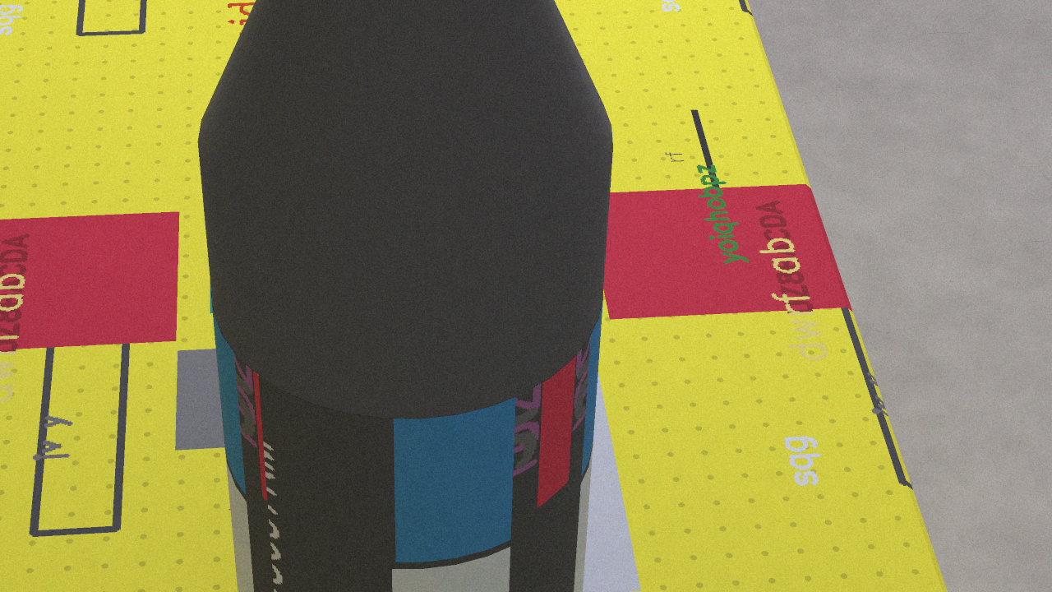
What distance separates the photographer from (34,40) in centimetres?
73.4

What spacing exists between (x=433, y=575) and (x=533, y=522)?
0.073 feet

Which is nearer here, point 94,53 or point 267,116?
point 267,116

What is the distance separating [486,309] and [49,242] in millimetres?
315

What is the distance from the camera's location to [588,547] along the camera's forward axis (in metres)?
0.56

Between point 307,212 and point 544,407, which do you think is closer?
point 307,212

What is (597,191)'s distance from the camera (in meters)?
0.38

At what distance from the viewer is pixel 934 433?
1.55 m

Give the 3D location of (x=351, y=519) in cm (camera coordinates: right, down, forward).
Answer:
(-3.3, 4.2, 40.2)

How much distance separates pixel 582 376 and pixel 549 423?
12 mm

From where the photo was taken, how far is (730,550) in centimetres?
56.4

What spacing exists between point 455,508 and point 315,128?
85 millimetres

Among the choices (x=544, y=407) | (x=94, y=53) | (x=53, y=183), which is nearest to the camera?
(x=544, y=407)

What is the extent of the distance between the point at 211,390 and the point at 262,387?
0.710 feet

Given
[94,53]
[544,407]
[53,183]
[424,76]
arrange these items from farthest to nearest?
[94,53] > [53,183] > [544,407] > [424,76]

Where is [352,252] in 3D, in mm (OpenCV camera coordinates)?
(-29, -7, 360)

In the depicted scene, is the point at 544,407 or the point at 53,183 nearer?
the point at 544,407

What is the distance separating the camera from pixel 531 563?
424mm

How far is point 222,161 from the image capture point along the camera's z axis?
1.221 ft

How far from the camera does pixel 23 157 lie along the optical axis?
68.4cm

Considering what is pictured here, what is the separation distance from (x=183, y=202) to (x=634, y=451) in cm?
17.5

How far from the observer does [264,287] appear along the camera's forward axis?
1.229 feet

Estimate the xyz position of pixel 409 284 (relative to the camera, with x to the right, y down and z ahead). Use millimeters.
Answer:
(-20, -2, 363)
